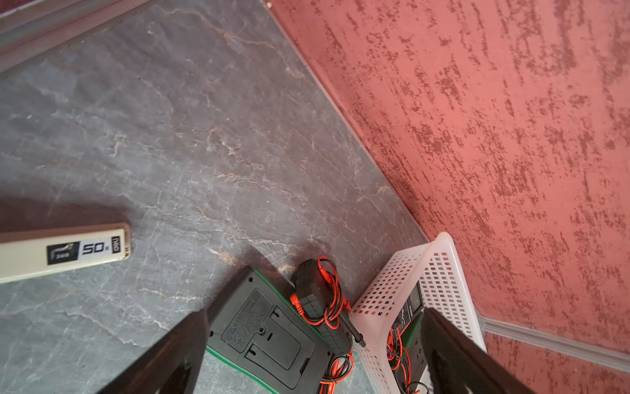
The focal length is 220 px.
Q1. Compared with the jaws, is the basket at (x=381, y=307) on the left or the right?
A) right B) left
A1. A

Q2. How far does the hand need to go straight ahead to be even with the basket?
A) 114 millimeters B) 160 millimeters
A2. B

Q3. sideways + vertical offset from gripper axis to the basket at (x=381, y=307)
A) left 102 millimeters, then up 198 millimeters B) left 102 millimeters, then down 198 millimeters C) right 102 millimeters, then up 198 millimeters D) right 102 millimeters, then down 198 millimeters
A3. D

